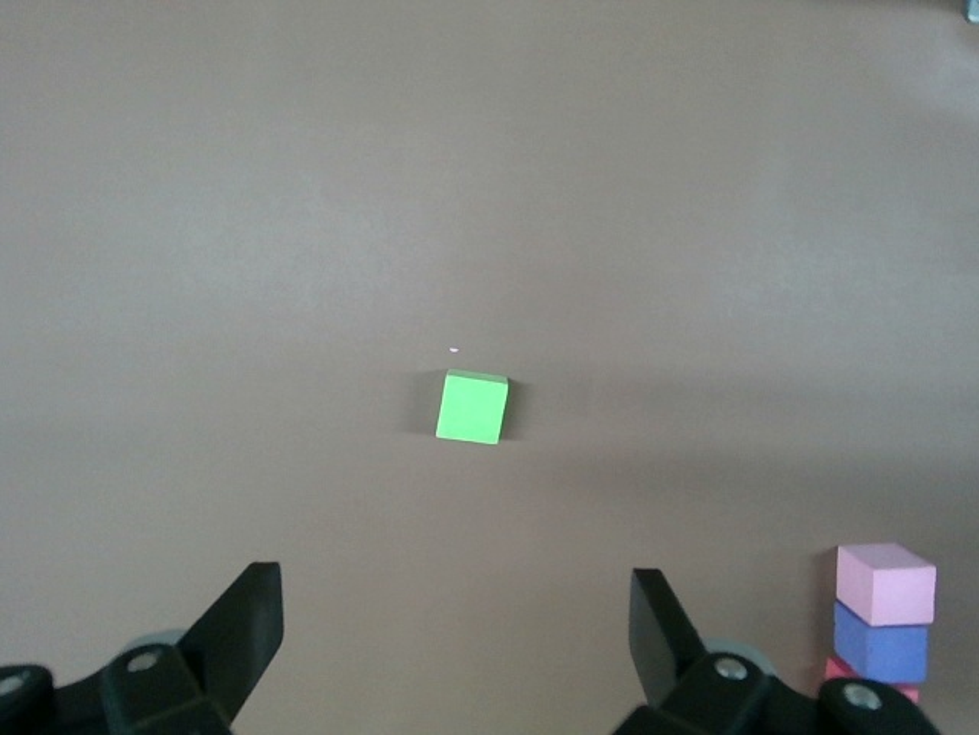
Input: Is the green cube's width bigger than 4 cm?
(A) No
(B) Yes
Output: B
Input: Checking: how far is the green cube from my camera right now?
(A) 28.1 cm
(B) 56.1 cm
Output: B
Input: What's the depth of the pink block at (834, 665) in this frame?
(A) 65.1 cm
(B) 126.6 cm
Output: A
